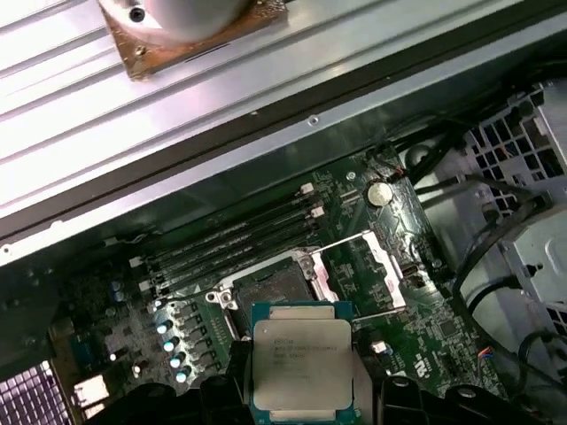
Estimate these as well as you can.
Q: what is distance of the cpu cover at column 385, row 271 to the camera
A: Approximately 248 millimetres
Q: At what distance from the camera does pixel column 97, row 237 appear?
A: Approximately 226 millimetres
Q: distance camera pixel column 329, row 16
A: Approximately 329 millimetres
